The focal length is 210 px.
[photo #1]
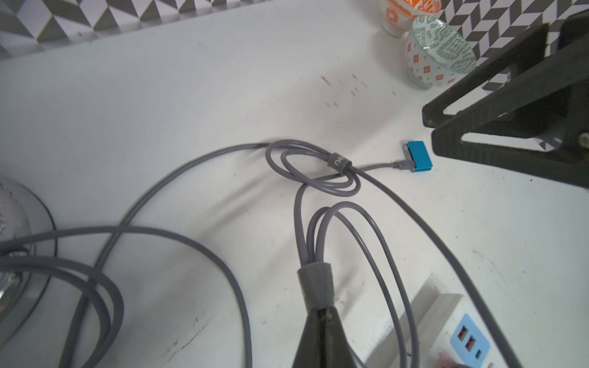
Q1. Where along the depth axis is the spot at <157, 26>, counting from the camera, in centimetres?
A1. 26.7 centimetres

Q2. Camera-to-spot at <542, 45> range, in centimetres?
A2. 13.2 centimetres

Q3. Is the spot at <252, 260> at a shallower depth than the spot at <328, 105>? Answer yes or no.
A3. Yes

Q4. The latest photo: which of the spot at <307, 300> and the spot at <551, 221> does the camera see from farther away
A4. The spot at <551, 221>

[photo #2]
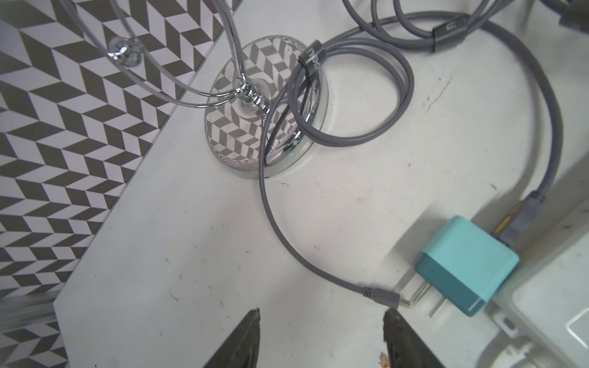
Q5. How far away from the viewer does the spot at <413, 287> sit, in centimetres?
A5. 15.9 centimetres

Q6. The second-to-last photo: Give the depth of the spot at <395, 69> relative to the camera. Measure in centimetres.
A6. 37.2 centimetres

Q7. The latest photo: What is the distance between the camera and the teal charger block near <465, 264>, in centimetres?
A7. 12.8 centimetres

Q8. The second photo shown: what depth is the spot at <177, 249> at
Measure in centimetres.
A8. 26.1 centimetres

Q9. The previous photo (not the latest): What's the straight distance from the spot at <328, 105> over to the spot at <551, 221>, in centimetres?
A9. 39.6 centimetres

